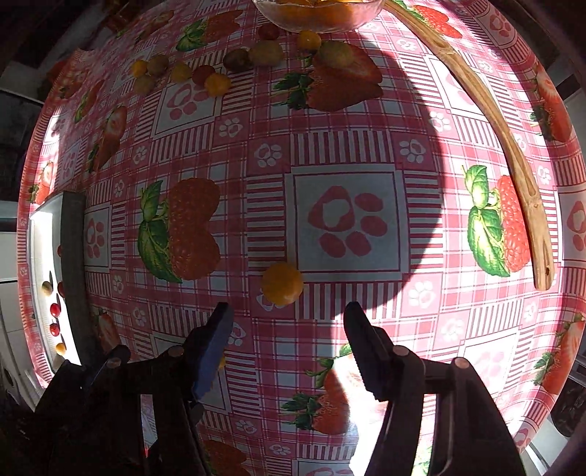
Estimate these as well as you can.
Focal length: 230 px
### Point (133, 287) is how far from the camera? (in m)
The depth is 0.166 meters.

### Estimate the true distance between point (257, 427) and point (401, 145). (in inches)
approx 9.5 inches

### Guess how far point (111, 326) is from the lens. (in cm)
Its depth is about 17.6 centimeters.

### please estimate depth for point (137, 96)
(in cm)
Approximately 16.9 centimeters.

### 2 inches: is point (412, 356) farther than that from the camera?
Yep.

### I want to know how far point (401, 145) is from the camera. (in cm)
It's roughly 12.3 centimeters from the lens.

